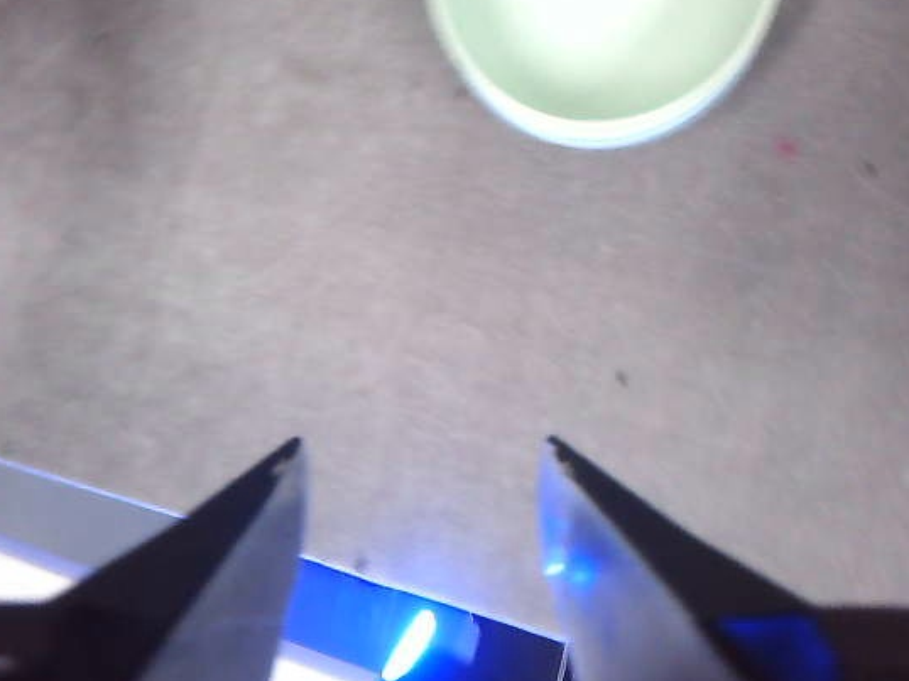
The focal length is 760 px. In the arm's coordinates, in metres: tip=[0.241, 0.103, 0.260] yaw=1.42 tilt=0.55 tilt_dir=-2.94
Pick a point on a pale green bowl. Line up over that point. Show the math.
Pale green bowl: pixel (598, 24)
Spot straight below the gripper: (525, 435)
Gap right in the picture ≈ 0.038 m
Gap up in the picture ≈ 0.204 m
Picture right, in the arm's axes = (cos(yaw), sin(yaw)) = (cos(1.42), sin(1.42)) = (0.150, 0.989)
Picture up, in the arm's axes = (-sin(yaw), cos(yaw)) = (-0.989, 0.150)
Move = gap right × picture right + gap up × picture up = 0.038 × (0.150, 0.989) + 0.204 × (-0.989, 0.150) = (-0.196, 0.068) m
New position = tip + move = (0.241, 0.103) + (-0.196, 0.068) = (0.045, 0.171) m
Length of the move = √((-0.196)² + 0.068²) = 0.207 m
Already lined up (within 0.02 m)? 0.207 ≥ 0.02, so no
